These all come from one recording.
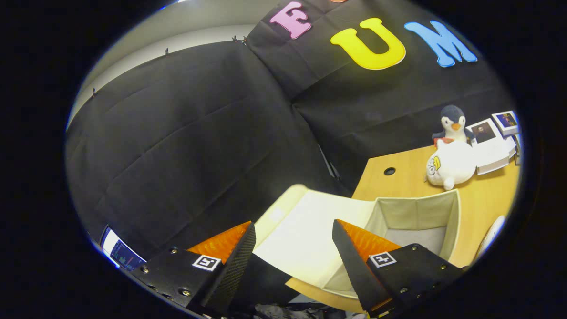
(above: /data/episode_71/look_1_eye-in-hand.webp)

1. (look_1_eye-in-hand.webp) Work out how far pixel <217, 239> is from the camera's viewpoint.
98mm
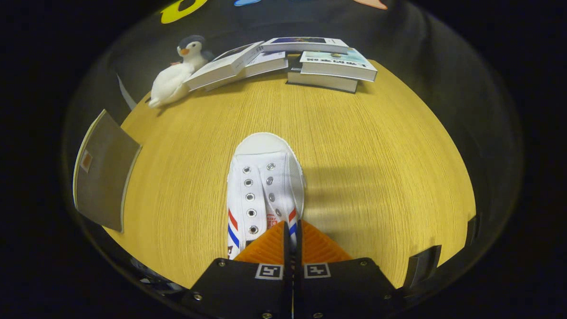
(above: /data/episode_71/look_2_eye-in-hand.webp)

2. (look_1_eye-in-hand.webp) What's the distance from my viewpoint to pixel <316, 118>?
910mm
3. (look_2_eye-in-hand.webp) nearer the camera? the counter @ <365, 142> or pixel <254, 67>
The counter @ <365, 142>
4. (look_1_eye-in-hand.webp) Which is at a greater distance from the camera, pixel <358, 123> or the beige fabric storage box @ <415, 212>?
Pixel <358, 123>
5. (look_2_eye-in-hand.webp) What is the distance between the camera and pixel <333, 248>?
90mm
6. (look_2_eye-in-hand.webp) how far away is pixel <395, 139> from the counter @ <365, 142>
67mm
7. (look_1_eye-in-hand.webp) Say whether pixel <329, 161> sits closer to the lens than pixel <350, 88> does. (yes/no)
No
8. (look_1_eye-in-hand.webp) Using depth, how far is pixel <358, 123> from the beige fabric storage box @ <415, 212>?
654mm
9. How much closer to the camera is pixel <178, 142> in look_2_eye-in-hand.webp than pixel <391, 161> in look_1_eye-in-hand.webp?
358mm
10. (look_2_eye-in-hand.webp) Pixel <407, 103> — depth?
283mm
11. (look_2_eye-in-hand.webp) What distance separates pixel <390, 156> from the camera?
210mm
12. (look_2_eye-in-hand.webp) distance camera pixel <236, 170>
172mm
